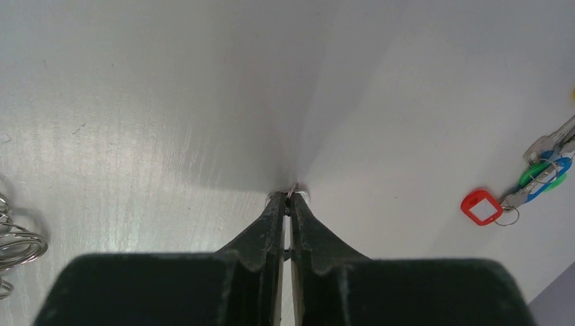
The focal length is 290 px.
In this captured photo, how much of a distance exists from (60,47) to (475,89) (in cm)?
19.0

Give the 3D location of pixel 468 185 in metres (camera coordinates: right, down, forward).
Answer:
(0.127, 0.016, 0.206)

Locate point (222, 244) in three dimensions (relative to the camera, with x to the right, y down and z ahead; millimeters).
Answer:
(-38, 45, 163)

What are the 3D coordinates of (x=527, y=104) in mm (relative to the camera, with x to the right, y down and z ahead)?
(150, -37, 181)

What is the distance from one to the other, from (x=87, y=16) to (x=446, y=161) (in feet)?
0.639

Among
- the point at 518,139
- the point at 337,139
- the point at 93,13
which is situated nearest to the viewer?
the point at 93,13

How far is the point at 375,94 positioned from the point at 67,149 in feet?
0.438

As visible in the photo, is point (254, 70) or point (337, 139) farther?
point (337, 139)

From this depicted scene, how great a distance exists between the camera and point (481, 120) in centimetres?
17.6

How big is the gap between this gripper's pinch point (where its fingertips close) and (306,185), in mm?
15

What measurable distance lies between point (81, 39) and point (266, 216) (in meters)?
0.085

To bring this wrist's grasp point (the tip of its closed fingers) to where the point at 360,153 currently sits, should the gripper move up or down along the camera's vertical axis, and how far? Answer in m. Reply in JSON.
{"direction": "up", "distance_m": 0.023}

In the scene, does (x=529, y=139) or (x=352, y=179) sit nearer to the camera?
(x=352, y=179)

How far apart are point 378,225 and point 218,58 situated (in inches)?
5.83

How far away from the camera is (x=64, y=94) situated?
0.101 m

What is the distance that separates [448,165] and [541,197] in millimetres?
133

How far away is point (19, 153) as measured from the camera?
0.106 m

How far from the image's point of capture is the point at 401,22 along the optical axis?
126mm

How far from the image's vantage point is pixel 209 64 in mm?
111

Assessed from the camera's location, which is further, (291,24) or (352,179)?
(352,179)

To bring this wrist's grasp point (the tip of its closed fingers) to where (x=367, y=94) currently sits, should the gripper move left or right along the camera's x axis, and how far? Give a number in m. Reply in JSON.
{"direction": "right", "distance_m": 0.039}

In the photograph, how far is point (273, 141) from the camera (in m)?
0.138

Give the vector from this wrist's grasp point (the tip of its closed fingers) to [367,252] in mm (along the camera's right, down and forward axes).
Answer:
(58, 48, 62)

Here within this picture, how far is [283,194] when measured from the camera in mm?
138

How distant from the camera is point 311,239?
86 millimetres

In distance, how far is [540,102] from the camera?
0.605ft

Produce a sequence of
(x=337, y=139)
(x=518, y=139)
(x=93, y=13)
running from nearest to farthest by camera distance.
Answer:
1. (x=93, y=13)
2. (x=337, y=139)
3. (x=518, y=139)
